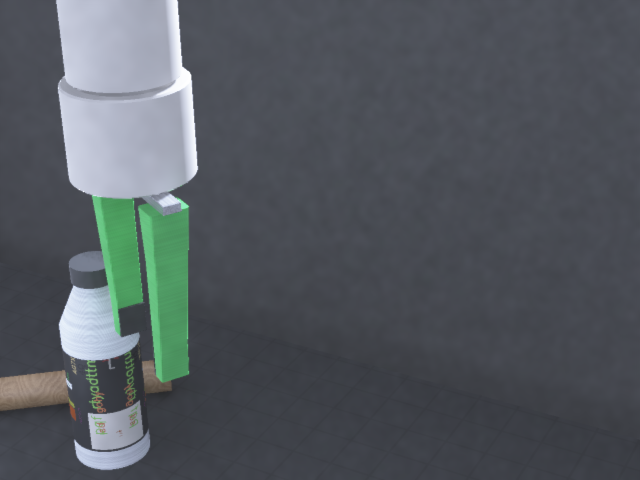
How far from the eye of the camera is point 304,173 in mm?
988

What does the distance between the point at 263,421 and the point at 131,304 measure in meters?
0.184

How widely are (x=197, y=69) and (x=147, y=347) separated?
23.3 cm

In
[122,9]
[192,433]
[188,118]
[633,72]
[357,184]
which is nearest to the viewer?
[122,9]

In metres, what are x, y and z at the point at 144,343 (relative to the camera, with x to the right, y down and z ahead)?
(-0.145, 0.086, 0.999)

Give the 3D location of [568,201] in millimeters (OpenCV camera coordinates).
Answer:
(181, -28, 880)

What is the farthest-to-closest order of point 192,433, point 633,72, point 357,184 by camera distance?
point 357,184
point 192,433
point 633,72

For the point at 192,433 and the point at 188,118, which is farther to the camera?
the point at 192,433

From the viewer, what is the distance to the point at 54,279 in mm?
1104

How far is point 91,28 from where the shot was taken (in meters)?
0.623

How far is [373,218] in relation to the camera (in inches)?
38.28

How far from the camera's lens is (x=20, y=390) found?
902 millimetres

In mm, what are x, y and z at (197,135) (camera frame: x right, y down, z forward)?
(-104, -89, 1028)

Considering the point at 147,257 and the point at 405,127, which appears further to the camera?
the point at 405,127

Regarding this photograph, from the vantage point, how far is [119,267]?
0.744 meters

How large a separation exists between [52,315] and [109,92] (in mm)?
448

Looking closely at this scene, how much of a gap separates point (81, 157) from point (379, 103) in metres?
0.327

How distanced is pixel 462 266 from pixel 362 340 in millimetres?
128

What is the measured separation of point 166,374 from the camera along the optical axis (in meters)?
0.711

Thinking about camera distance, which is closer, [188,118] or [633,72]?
[188,118]

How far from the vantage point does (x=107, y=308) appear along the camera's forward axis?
2.632 ft

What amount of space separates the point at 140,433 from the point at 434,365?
0.270m

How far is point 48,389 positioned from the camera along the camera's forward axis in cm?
90.5
